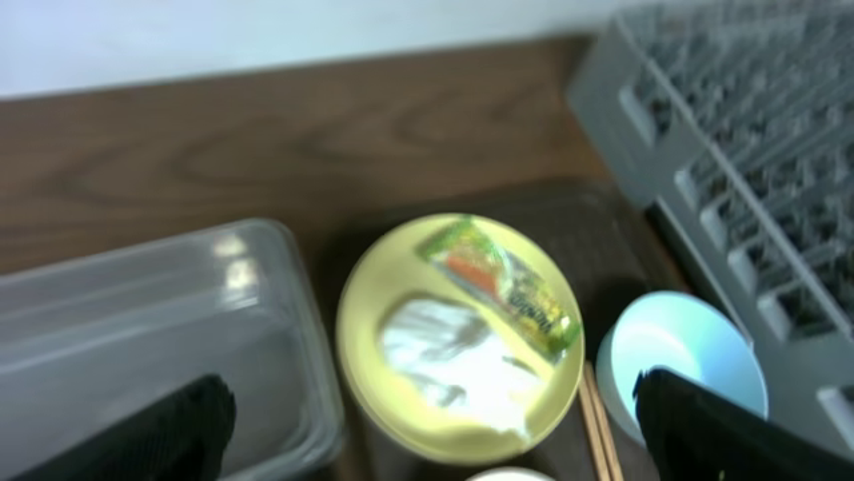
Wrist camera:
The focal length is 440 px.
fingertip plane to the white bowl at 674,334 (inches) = 8.4
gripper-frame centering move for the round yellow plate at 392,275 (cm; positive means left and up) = [+3.0, -10.6]
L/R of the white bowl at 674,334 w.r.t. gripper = right
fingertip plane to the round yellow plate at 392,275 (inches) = 9.1
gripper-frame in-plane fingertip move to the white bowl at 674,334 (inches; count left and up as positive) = [-7.9, -6.0]
